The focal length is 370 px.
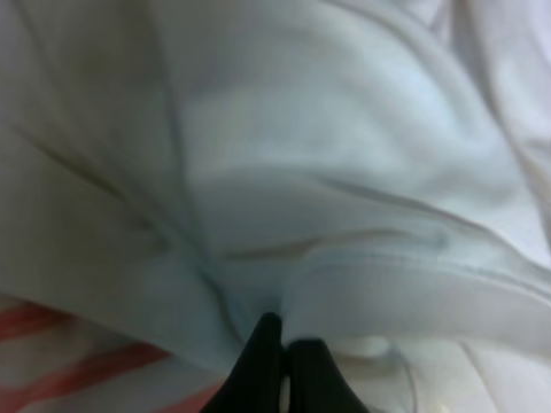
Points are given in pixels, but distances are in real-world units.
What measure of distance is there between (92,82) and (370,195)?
0.317ft

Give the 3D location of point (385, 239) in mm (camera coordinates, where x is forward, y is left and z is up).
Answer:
(117, -35, -10)

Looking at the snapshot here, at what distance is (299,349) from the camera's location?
77mm

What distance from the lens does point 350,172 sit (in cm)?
11.8

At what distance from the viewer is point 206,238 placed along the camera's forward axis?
11.7 centimetres

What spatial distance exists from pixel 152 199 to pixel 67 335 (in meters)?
0.048

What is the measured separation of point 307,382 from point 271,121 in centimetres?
7.8

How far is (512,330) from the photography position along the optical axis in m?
0.124

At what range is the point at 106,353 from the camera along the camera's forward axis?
0.379 feet

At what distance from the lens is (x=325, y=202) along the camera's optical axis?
11.8 cm

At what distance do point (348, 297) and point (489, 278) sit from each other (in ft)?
0.164

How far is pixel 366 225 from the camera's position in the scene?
0.117 metres

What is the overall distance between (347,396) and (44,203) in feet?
0.346

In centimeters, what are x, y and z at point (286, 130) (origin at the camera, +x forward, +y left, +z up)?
(11.7, -0.3, 2.4)

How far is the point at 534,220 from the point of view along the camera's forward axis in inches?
5.07

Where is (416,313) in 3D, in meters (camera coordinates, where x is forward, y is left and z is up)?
(0.117, -0.045, -0.034)

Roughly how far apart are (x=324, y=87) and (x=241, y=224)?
51 millimetres

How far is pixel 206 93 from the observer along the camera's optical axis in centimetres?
11.8
